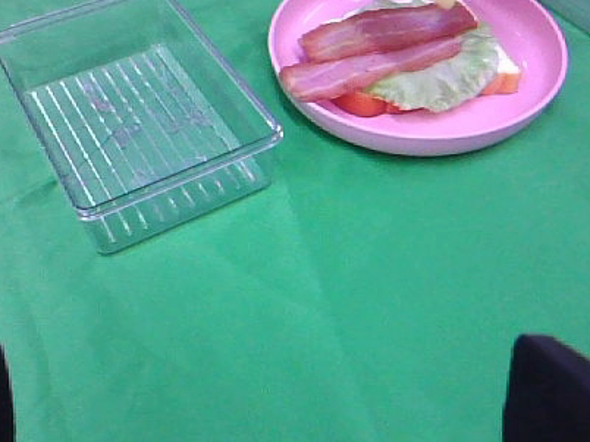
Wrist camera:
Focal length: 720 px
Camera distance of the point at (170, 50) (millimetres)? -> 551 mm
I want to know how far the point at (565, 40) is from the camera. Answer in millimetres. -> 574 mm
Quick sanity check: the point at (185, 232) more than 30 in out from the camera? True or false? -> False
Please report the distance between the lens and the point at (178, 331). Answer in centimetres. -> 40.3 cm
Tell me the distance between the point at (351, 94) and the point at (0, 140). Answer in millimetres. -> 245 mm
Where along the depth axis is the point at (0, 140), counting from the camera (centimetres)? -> 49.4 cm
